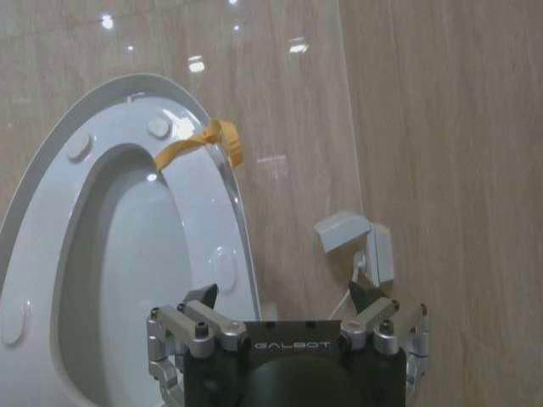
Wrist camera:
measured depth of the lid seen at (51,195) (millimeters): 431
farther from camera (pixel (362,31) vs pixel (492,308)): pixel (362,31)
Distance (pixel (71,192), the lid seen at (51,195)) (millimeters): 34
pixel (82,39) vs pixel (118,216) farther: pixel (82,39)
